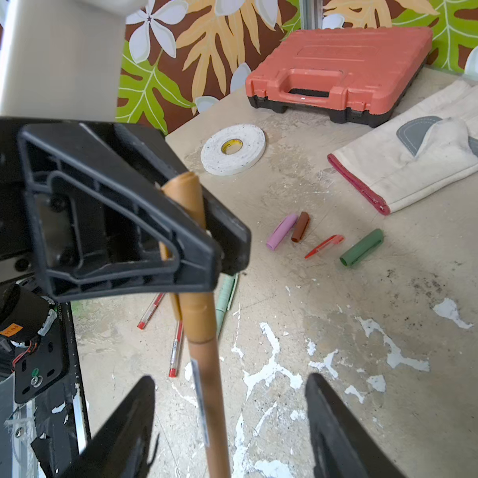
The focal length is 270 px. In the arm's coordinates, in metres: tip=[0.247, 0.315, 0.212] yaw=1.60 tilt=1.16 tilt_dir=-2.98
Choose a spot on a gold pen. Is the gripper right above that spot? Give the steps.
Gold pen: at (206, 392)
Going straight down, the gripper lands at: (288, 441)
Gap right in the picture ≈ -0.012 m
Gap up in the picture ≈ 0.002 m
Picture right, in the arm's axes = (cos(yaw), sin(yaw)) = (cos(1.60), sin(1.60)) = (-0.029, 1.000)
Picture up, in the arm's axes = (-sin(yaw), cos(yaw)) = (-1.000, -0.029)
Move = gap right * picture right + gap up * picture up = -0.012 * (-0.029, 1.000) + 0.002 * (-1.000, -0.029) = (-0.002, -0.012) m
New position = tip + move = (0.247, 0.315) + (-0.002, -0.012) = (0.245, 0.303) m
Distance to move = sqrt((-0.002)^2 + (-0.012)^2) = 0.012 m
Lined up (within 0.02 m)? 0.012 < 0.02, so yes
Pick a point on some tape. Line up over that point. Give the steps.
Tape: at (233, 148)
Going straight down, the gripper lands at: (288, 441)
Gap right in the picture ≈ -0.044 m
Gap up in the picture ≈ 0.410 m
Picture right, in the arm's axes = (cos(yaw), sin(yaw)) = (cos(1.60), sin(1.60)) = (-0.029, 1.000)
Picture up, in the arm's axes = (-sin(yaw), cos(yaw)) = (-1.000, -0.029)
Move = gap right * picture right + gap up * picture up = -0.044 * (-0.029, 1.000) + 0.410 * (-1.000, -0.029) = (-0.409, -0.056) m
New position = tip + move = (0.247, 0.315) + (-0.409, -0.056) = (-0.162, 0.259) m
Distance to move = sqrt((-0.409)^2 + (-0.056)^2) = 0.413 m
Lined up already (within 0.02 m)? 0.413 >= 0.02, so no
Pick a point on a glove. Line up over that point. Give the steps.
Glove: at (445, 153)
Going straight down, the gripper lands at: (288, 441)
Gap right in the picture ≈ 0.236 m
Gap up in the picture ≈ 0.275 m
Picture right, in the arm's axes = (cos(yaw), sin(yaw)) = (cos(1.60), sin(1.60)) = (-0.029, 1.000)
Picture up, in the arm's axes = (-sin(yaw), cos(yaw)) = (-1.000, -0.029)
Move = gap right * picture right + gap up * picture up = 0.236 * (-0.029, 1.000) + 0.275 * (-1.000, -0.029) = (-0.282, 0.228) m
New position = tip + move = (0.247, 0.315) + (-0.282, 0.228) = (-0.035, 0.543) m
Distance to move = sqrt((-0.282)^2 + 0.228^2) = 0.363 m
Lined up already (within 0.02 m)? 0.363 >= 0.02, so no
